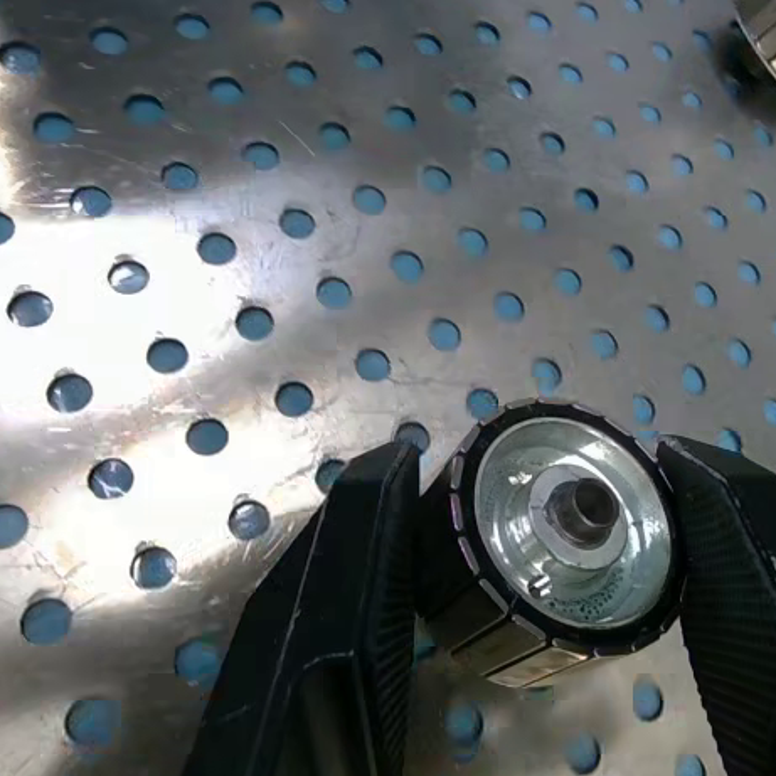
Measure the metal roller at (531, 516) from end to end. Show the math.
Actual size ≈ 3.6 cm
Endpoints: (499, 414), (579, 662)
Apparent size = √((579 - 499)² + (662 - 414)²) = 261 px
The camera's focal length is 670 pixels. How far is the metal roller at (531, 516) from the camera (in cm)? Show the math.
Depth = focal length × actual size / apparent size = 670 × 3.6 / 261 = 9.2 cm
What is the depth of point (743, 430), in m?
0.15
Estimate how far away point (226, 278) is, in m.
0.12
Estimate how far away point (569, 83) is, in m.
0.16
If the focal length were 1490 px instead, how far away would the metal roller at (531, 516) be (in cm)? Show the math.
Depth = focal length × actual size / apparent size = 1490 × 3.6 / 261 = 20.6 cm
